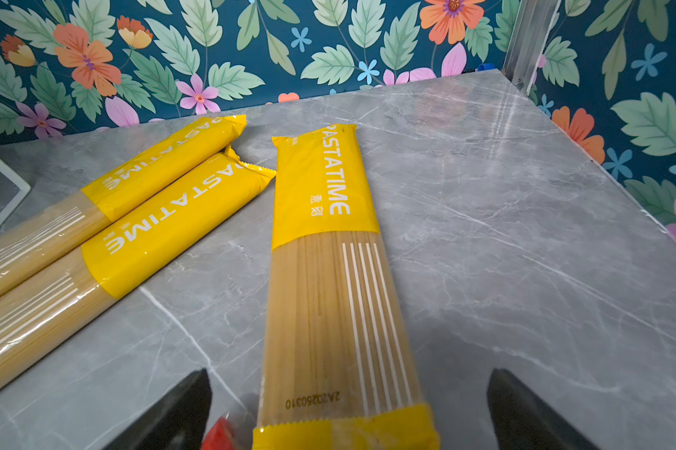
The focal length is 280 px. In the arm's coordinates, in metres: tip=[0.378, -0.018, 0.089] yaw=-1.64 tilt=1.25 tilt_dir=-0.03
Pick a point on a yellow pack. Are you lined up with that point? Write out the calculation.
Yellow pack: at (343, 408)
Going straight down, the gripper lands at: (357, 420)
Error right in the picture ~ -0.006 m
Error up in the picture ~ 0.004 m
Picture right, in the arm's axes = (cos(yaw), sin(yaw)) = (cos(-1.64), sin(-1.64)) = (-0.069, -0.998)
Picture up, in the arm's axes = (-sin(yaw), cos(yaw)) = (0.998, -0.069)
Move = error right * picture right + error up * picture up = -0.006 * (-0.069, -0.998) + 0.004 * (0.998, -0.069) = (0.004, 0.006) m
Target = tip + move = (0.378, -0.018) + (0.004, 0.006) = (0.382, -0.012) m
Length of the move = sqrt(0.004**2 + 0.006**2) = 0.007 m
Lined up (within 0.02 m)? 0.007 < 0.02, so yes
